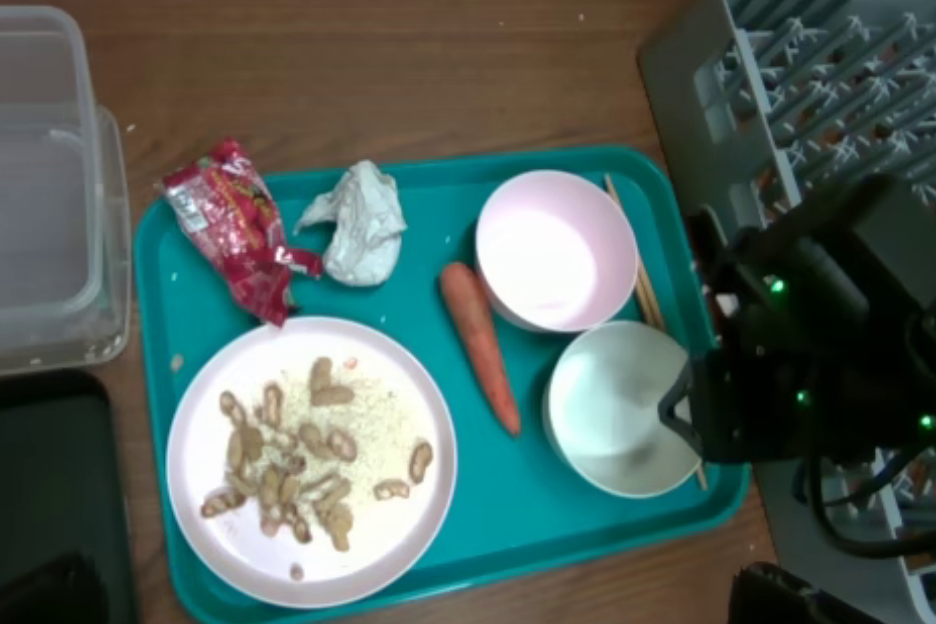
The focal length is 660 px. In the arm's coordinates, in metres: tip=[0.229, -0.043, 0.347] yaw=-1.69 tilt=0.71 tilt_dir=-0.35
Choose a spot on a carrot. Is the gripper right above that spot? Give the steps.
Carrot: pixel (460, 283)
Going straight down, the gripper lands at: (316, 529)
Error right in the image ~ 0.093 m
Error up in the image ~ 0.167 m
Image right, in the arm's axes = (cos(yaw), sin(yaw)) = (cos(-1.69), sin(-1.69)) = (-0.119, -0.993)
Image up, in the arm's axes = (-sin(yaw), cos(yaw)) = (0.993, -0.119)
Move = error right * image right + error up * image up = 0.093 * (-0.119, -0.993) + 0.167 * (0.993, -0.119) = (0.155, -0.112) m
Target = tip + move = (0.229, -0.043) + (0.155, -0.112) = (0.384, -0.155) m
Length of the move = sqrt(0.155**2 + (-0.112)**2) = 0.191 m
Lined up (within 0.02 m)? 0.191 >= 0.02, so no
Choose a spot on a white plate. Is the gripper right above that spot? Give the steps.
White plate: pixel (253, 558)
Going straight down, the gripper lands at: (316, 529)
Error right in the image ~ -0.039 m
Error up in the image ~ -0.018 m
Image right, in the arm's axes = (cos(yaw), sin(yaw)) = (cos(-1.69), sin(-1.69)) = (-0.119, -0.993)
Image up, in the arm's axes = (-sin(yaw), cos(yaw)) = (0.993, -0.119)
Move = error right * image right + error up * image up = -0.039 * (-0.119, -0.993) + (-0.018) * (0.993, -0.119) = (-0.013, 0.041) m
Target = tip + move = (0.229, -0.043) + (-0.013, 0.041) = (0.216, -0.002) m
Length of the move = sqrt((-0.013)**2 + 0.041**2) = 0.043 m
Lined up (within 0.02 m)? 0.043 >= 0.02, so no
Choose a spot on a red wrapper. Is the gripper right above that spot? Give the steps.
Red wrapper: pixel (218, 194)
Going straight down, the gripper lands at: (316, 529)
Error right in the image ~ -0.075 m
Error up in the image ~ 0.218 m
Image right, in the arm's axes = (cos(yaw), sin(yaw)) = (cos(-1.69), sin(-1.69)) = (-0.119, -0.993)
Image up, in the arm's axes = (-sin(yaw), cos(yaw)) = (0.993, -0.119)
Move = error right * image right + error up * image up = -0.075 * (-0.119, -0.993) + 0.218 * (0.993, -0.119) = (0.225, 0.049) m
Target = tip + move = (0.229, -0.043) + (0.225, 0.049) = (0.454, 0.006) m
Length of the move = sqrt(0.225**2 + 0.049**2) = 0.230 m
Lined up (within 0.02 m)? 0.230 >= 0.02, so no
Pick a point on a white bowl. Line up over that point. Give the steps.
White bowl: pixel (616, 370)
Going straight down, the gripper lands at: (316, 529)
Error right in the image ~ 0.202 m
Error up in the image ~ 0.109 m
Image right, in the arm's axes = (cos(yaw), sin(yaw)) = (cos(-1.69), sin(-1.69)) = (-0.119, -0.993)
Image up, in the arm's axes = (-sin(yaw), cos(yaw)) = (0.993, -0.119)
Move = error right * image right + error up * image up = 0.202 * (-0.119, -0.993) + 0.109 * (0.993, -0.119) = (0.084, -0.214) m
Target = tip + move = (0.229, -0.043) + (0.084, -0.214) = (0.313, -0.257) m
Length of the move = sqrt(0.084**2 + (-0.214)**2) = 0.230 m
Lined up before the move (within 0.02 m)? 0.230 >= 0.02, so no
